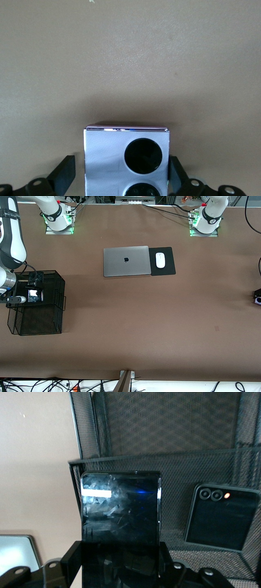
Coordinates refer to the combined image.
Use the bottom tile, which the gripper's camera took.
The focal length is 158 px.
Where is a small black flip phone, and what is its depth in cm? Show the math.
Pixel: (222, 520)
Endpoints: (190, 510), (252, 522)
Span in the image = √((252 - 190)² + (522 - 510)²) = 63 px
Real span ≈ 7.3 cm
Depth = focal length · real span / span in the image = 158 · 7.3 / 63 = 18.3 cm
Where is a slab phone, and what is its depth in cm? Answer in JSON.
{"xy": [120, 510], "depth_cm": 13.8}
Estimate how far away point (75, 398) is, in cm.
19.2
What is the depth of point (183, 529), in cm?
23.8
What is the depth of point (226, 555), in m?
0.282
